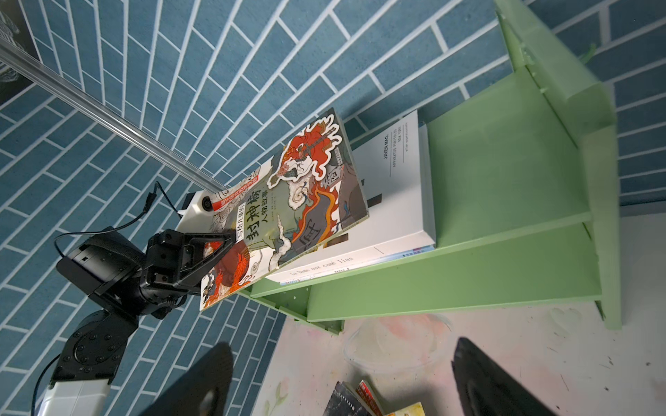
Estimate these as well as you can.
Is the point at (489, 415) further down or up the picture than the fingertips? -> down
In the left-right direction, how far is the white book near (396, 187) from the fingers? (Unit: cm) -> right: 6.6 cm
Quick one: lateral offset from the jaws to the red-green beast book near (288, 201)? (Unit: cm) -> left: 5.4 cm
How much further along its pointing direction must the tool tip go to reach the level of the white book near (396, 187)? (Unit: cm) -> 18.6 cm
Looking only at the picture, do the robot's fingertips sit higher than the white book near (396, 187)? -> no
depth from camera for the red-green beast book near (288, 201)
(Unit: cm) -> 25.8 cm
